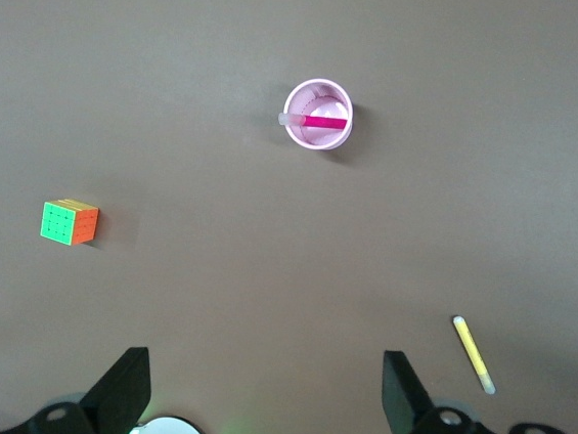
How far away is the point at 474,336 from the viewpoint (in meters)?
0.61

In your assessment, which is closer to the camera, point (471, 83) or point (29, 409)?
point (471, 83)

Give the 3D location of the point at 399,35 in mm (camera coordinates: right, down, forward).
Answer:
(161, -264, 577)

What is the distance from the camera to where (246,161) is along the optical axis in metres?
0.65

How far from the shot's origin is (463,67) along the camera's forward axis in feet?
1.86

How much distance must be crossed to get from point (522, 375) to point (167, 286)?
59.9 centimetres

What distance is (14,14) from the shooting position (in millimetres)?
688

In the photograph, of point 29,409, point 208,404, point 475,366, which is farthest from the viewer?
point 29,409

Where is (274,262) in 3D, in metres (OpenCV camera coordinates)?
(-0.024, 0.076, 0.658)

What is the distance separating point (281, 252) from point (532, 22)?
48.9cm

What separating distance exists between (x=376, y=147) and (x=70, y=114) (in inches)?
20.83

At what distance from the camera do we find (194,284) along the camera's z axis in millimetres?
690

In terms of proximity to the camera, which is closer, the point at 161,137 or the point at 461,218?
the point at 461,218

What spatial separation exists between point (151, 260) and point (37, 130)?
0.31 m

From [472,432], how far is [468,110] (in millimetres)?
561

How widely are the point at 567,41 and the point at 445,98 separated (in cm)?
17.0

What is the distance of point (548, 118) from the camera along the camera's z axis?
554mm

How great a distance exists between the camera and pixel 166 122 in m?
0.66

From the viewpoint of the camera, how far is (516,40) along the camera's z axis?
55.0cm

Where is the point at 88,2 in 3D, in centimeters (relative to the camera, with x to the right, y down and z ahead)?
(-33.3, -35.6, 66.0)

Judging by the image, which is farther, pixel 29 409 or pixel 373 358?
pixel 29 409

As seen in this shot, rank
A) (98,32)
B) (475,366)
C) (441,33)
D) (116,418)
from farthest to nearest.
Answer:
(98,32)
(475,366)
(441,33)
(116,418)

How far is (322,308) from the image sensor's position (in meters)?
0.65
